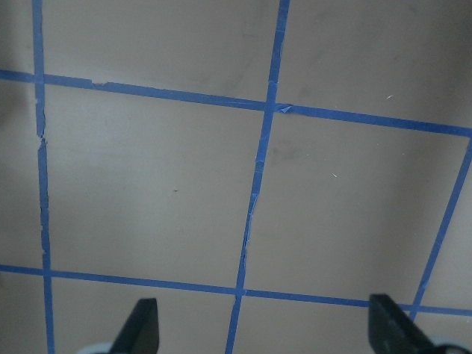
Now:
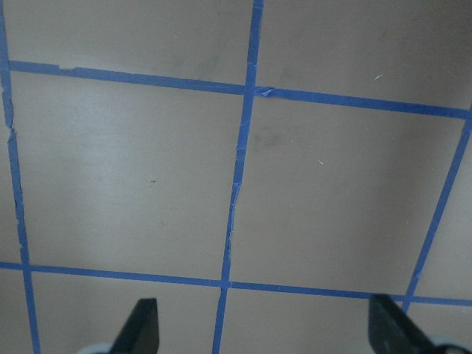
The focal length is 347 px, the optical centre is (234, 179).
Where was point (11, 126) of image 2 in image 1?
[42, 136]
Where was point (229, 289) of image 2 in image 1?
[243, 297]
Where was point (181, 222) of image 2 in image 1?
[199, 230]
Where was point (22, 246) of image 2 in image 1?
[44, 251]
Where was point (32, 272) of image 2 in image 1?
[52, 278]
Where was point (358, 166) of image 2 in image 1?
[369, 180]
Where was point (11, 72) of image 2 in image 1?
[46, 85]
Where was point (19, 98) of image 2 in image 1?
[52, 110]
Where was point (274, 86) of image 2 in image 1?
[293, 103]
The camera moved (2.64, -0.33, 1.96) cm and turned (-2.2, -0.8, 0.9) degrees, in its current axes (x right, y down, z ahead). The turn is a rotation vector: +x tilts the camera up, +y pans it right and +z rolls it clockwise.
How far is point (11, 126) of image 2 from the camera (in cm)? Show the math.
In image 1: (42, 136)
Lens distortion: small
Without the rotation = (42, 136) rotated by (2.2, 0.8, -0.9) degrees = (47, 126)
Shift in x = 47 − 11 = 36 px
Pixels from centre = 47 − 234 = -187 px
Depth = (focal length × move right − pixels from centre × move ahead) / shift = (347 × 2.64 − (-187) × 1.96) / 36 = (916.08 − (-366.52)) / 36 = 1282.6 / 36 = 35.6 cm
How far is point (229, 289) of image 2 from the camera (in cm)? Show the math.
In image 1: (243, 297)
Lens distortion: small
Without the rotation = (243, 297) rotated by (2.2, 0.8, -0.9) degrees = (249, 282)
Shift in x = 249 − 229 = 20 px
Pixels from centre = 249 − 234 = 15 px
Depth = (focal length × move right − pixels from centre × move ahead) / shift = (347 × 2.64 − 15 × 1.96) / 20 = (916.08 − 29.4) / 20 = 886.68 / 20 = 44.3 cm
